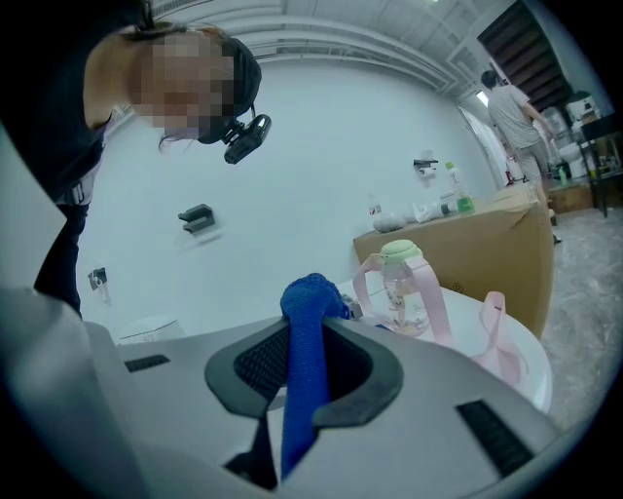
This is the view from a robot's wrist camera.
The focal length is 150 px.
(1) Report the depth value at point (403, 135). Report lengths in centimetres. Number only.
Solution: 104.5
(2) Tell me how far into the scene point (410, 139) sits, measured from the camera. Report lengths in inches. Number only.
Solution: 41.6
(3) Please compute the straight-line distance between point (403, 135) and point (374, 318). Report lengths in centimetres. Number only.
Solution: 157.9
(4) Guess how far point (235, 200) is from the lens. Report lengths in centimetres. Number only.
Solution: 78.4
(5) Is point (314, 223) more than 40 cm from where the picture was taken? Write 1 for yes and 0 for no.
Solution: 1
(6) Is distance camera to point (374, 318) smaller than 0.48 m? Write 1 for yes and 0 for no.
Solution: 1
